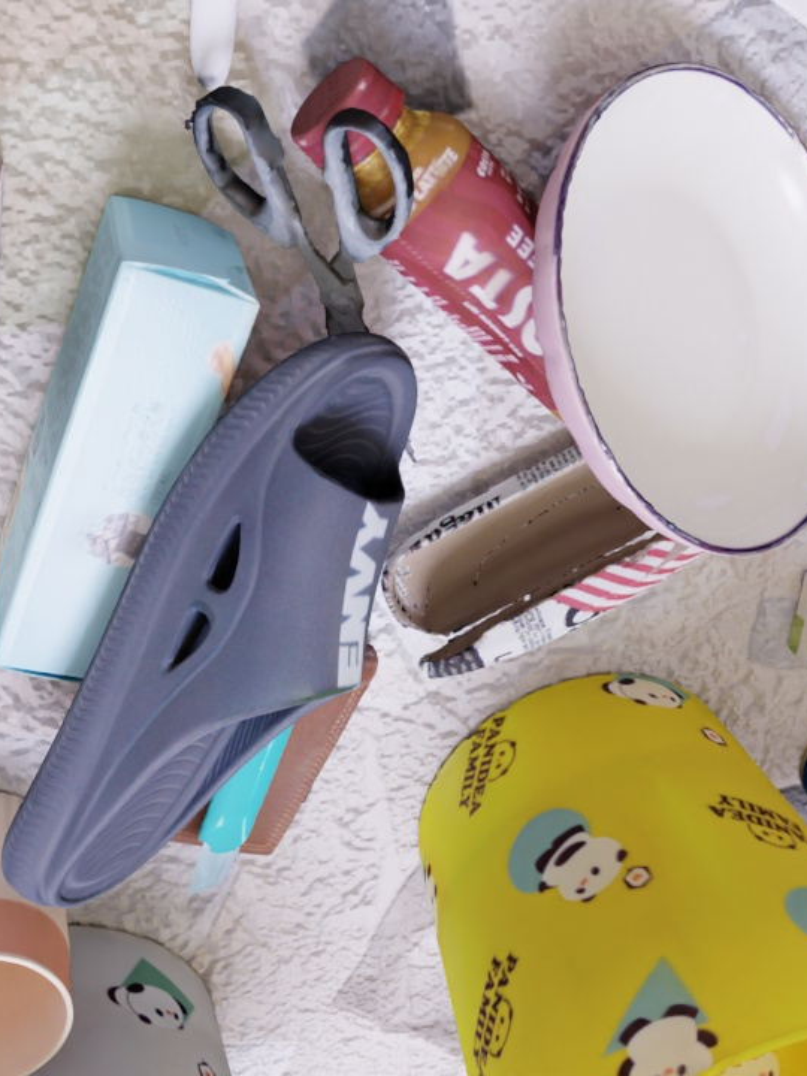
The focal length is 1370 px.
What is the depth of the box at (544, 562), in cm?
62.6
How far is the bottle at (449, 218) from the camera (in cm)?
53.8
